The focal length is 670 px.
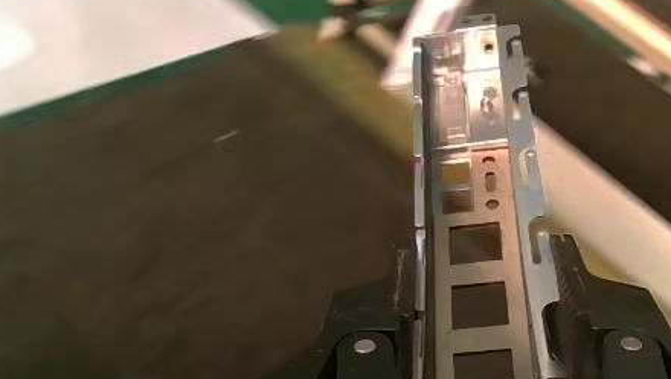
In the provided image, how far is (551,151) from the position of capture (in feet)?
1.58

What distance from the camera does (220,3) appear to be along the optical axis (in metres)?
0.64

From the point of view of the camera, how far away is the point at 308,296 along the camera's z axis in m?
0.29

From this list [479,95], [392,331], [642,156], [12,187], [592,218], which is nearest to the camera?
[392,331]

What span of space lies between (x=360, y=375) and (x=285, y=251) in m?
0.20

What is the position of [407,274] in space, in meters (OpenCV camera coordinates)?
(0.016, 0.019, 0.148)

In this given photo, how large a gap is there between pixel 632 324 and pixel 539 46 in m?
1.34

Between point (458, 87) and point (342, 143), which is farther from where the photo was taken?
point (342, 143)

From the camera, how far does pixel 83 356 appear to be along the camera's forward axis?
0.25 metres

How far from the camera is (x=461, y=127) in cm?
19.1

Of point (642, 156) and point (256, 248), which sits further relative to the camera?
point (642, 156)

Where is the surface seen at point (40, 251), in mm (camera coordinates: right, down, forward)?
(-110, 25, 270)

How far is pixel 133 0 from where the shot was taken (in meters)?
0.60

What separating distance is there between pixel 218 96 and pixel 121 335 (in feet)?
0.48

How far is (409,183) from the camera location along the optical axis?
356 mm

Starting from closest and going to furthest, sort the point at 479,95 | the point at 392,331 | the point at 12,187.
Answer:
the point at 392,331 < the point at 479,95 < the point at 12,187

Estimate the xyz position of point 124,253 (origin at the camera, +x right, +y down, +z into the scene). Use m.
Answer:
(-0.082, 0.026, 0.280)

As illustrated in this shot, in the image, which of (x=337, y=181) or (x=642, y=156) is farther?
(x=642, y=156)

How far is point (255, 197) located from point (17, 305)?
0.11 m

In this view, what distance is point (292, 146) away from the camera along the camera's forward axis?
13.78 inches

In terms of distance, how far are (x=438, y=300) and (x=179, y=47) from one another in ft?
1.56

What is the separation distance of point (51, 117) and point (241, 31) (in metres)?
0.34

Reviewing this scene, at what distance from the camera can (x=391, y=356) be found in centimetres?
11.5
